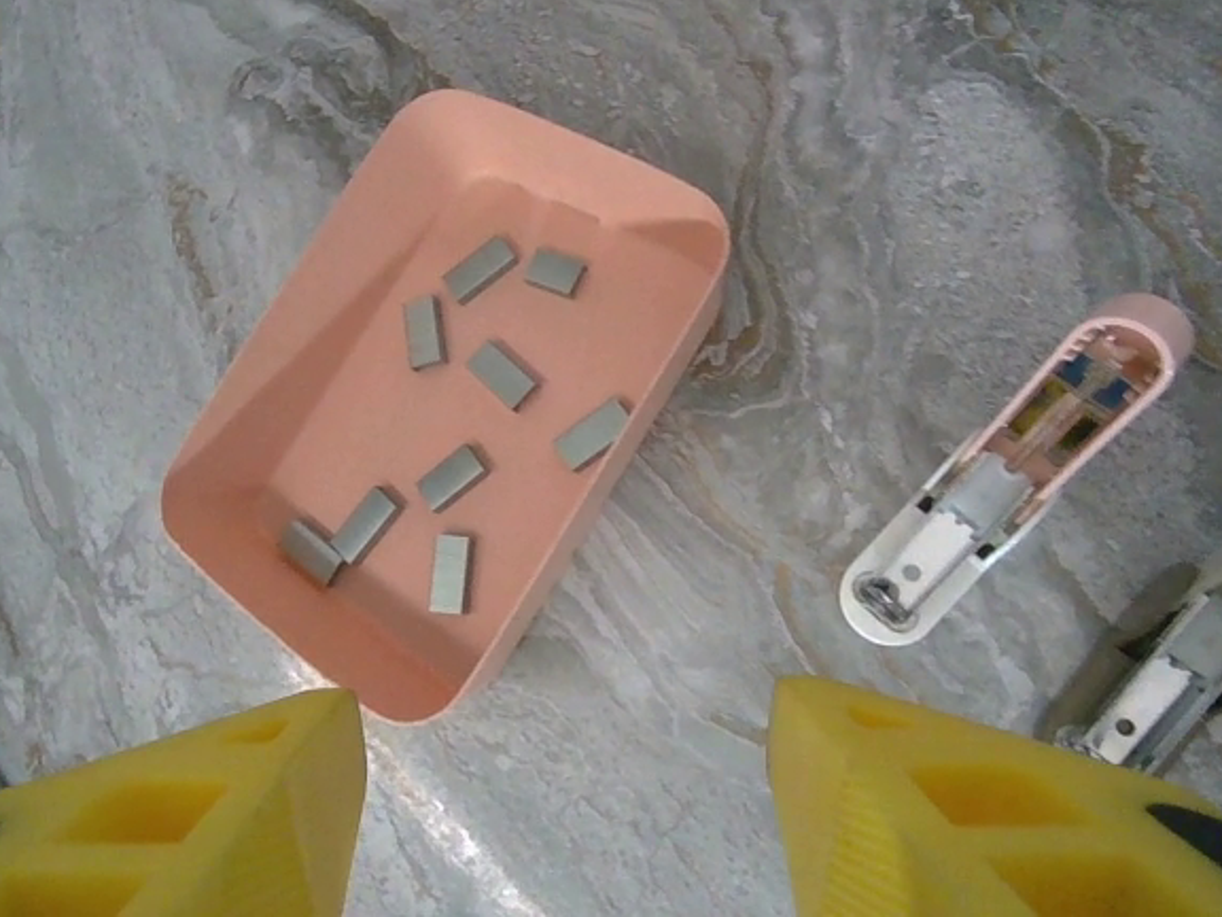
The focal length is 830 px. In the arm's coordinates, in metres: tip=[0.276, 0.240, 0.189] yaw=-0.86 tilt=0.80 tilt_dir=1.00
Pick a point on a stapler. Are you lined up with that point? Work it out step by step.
Stapler: at (1000, 482)
Where the gripper would land, going straight down: (726, 695)
Offset right in the image ≈ 0.080 m
Offset up in the image ≈ 0.054 m
Image right, in the arm's axes = (cos(yaw), sin(yaw)) = (cos(-0.86), sin(-0.86)) = (0.652, -0.758)
Image up, in the arm's axes = (-sin(yaw), cos(yaw)) = (0.758, 0.652)
Move = offset right × image right + offset up × image up = 0.080 × (0.652, -0.758) + 0.054 × (0.758, 0.652) = (0.093, -0.025) m
Target = tip + move = (0.276, 0.240) + (0.093, -0.025) = (0.369, 0.215) m
Distance to move = √(0.093² + (-0.025)²) = 0.096 m
Lined up (within 0.02 m)? 0.096 ≥ 0.02, so no
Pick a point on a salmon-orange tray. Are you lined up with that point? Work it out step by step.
Salmon-orange tray: at (300, 355)
Where the gripper would land, going straight down: (726, 695)
Offset right in the image ≈ -0.140 m
Offset up in the image ≈ 0.118 m
Image right, in the arm's axes = (cos(yaw), sin(yaw)) = (cos(-0.86), sin(-0.86)) = (0.652, -0.758)
Image up, in the arm's axes = (-sin(yaw), cos(yaw)) = (0.758, 0.652)
Move = offset right × image right + offset up × image up = -0.140 × (0.652, -0.758) + 0.118 × (0.758, 0.652) = (-0.002, 0.183) m
Target = tip + move = (0.276, 0.240) + (-0.002, 0.183) = (0.274, 0.423) m
Distance to move = √((-0.002)² + 0.183²) = 0.183 m
Lined up (within 0.02 m)? 0.183 ≥ 0.02, so no
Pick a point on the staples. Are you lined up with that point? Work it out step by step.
Staples: at (501, 374)
Where the gripper would land, going straight down: (726, 695)
Offset right in the image ≈ -0.068 m
Offset up in the image ≈ 0.108 m
Image right, in the arm's axes = (cos(yaw), sin(yaw)) = (cos(-0.86), sin(-0.86)) = (0.652, -0.758)
Image up, in the arm's axes = (-sin(yaw), cos(yaw)) = (0.758, 0.652)
Move = offset right × image right + offset up × image up = -0.068 × (0.652, -0.758) + 0.108 × (0.758, 0.652) = (0.038, 0.122) m
Target = tip + move = (0.276, 0.240) + (0.038, 0.122) = (0.314, 0.362) m
Distance to move = √(0.038² + 0.122²) = 0.128 m
Lined up (within 0.02 m)? 0.128 ≥ 0.02, so no
